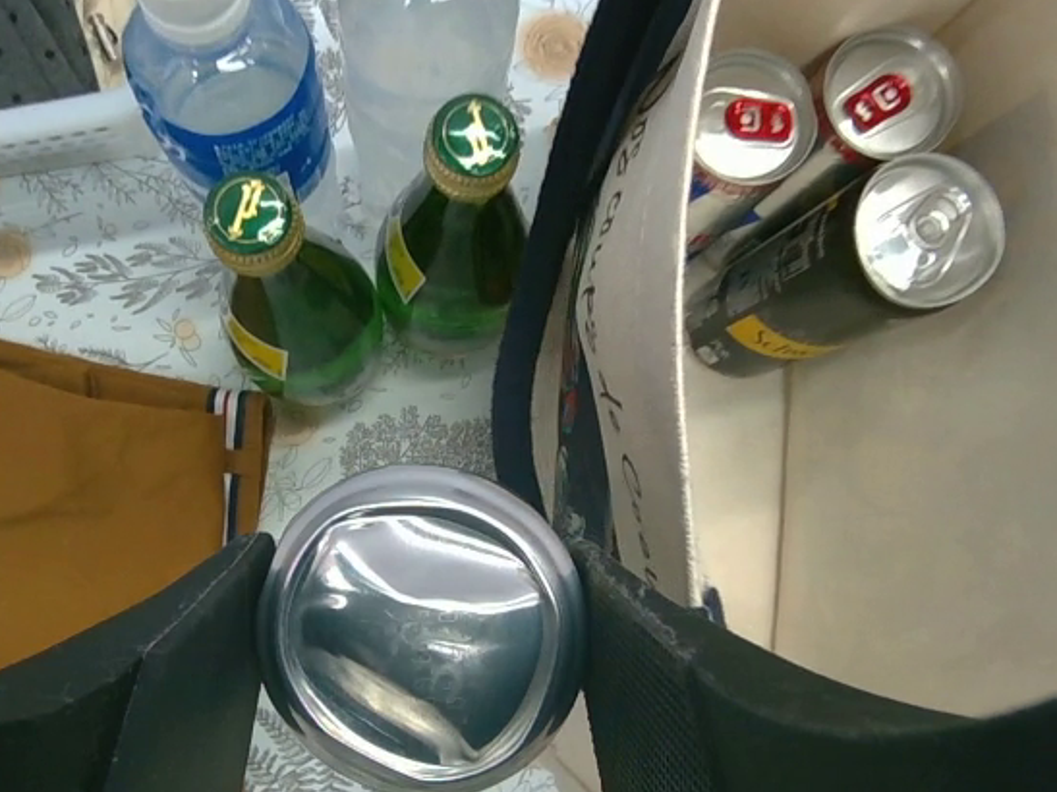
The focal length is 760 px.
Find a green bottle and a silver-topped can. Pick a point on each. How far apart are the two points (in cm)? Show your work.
Green bottle: at (304, 321), depth ≈ 27.2 cm
Silver-topped can: at (909, 240), depth ≈ 25.8 cm
Difference in the image plane ≈ 21.2 cm
Depth difference = 27.2 - 25.8 = 1.4 cm
Total distance = sqrt(difference in the image plane^2 + depth difference^2) = sqrt(21.2^2 + 1.4^2) = 21.2 cm
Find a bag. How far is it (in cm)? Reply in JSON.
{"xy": [849, 507], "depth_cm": 35.8}
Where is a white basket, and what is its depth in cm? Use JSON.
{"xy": [93, 128], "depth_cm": 30.0}
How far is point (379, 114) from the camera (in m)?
0.280
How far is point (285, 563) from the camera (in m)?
0.125
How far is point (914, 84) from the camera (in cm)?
27.6
